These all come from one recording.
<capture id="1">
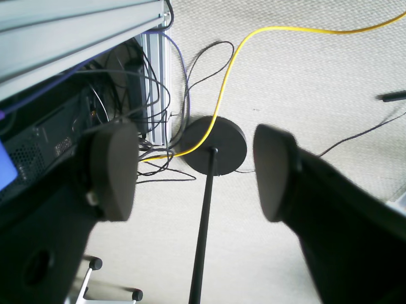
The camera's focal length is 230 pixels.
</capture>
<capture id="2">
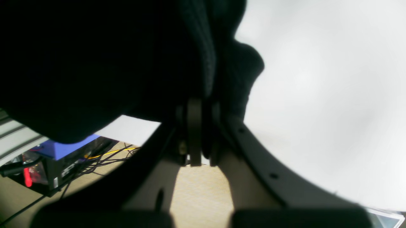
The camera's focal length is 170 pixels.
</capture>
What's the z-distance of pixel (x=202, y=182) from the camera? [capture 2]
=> ~44.4 inches
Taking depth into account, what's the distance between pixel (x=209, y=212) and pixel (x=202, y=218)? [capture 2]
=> ~3.4 inches
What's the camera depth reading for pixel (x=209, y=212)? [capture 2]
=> ~47.5 inches
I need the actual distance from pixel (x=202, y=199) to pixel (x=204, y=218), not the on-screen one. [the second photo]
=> ~7.1 inches
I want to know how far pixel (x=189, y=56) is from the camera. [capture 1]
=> ~24.3 inches
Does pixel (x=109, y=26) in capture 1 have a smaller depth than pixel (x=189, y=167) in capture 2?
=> yes
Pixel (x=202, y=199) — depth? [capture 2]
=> ~46.2 inches
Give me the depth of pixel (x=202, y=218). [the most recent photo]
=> ~48.6 inches
